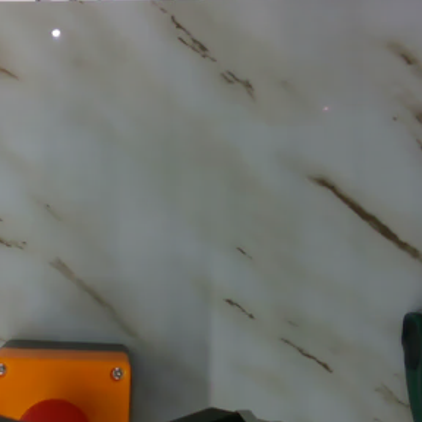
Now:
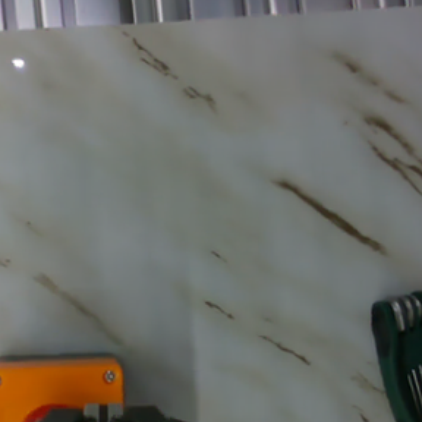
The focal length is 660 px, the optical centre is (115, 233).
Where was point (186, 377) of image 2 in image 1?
[201, 375]
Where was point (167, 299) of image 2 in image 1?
[187, 294]
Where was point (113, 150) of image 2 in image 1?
[141, 134]
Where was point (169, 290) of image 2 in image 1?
[189, 285]
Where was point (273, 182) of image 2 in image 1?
[309, 178]
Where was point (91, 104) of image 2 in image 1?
[121, 85]
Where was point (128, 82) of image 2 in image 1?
[162, 63]
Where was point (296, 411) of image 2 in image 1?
[313, 418]
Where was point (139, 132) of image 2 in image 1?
[170, 117]
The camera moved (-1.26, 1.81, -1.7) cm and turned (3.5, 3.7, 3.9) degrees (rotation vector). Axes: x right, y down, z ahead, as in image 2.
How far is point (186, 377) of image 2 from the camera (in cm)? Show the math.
In image 1: (201, 375)
Lens distortion: small
Corrected for the turn = (201, 375) rotated by (-3.5, -3.7, -3.9) degrees = (170, 412)
Shift in y = 412 - 377 = 35 px
Pixels from centre = 412 - 233 = 179 px
Depth = (focal length × move down - pixels from centre × move ahead) / shift = (660 × 1.81 - 179 × (-1.7)) / 35 = (1194.6 - (-304.3)) / 35 = 1498.9 / 35 = 42.8 cm
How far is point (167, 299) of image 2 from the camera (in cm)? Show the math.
In image 1: (187, 294)
Lens distortion: small
Corrected for the turn = (187, 294) rotated by (-3.5, -3.7, -3.9) degrees = (150, 331)
Shift in y = 331 - 299 = 32 px
Pixels from centre = 331 - 233 = 98 px
Depth = (focal length × move down - pixels from centre × move ahead) / shift = (660 × 1.81 - 98 × (-1.7)) / 32 = (1194.6 - (-166.6)) / 32 = 1361.2 / 32 = 42.5 cm
